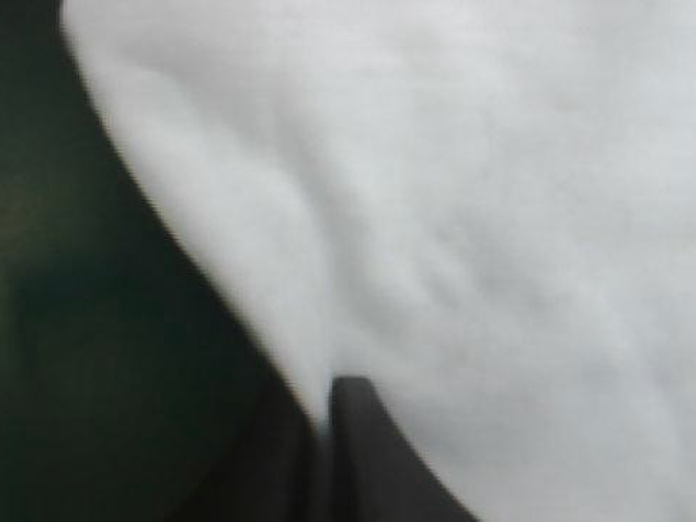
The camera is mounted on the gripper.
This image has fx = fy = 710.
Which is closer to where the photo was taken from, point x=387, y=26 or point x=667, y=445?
point x=387, y=26
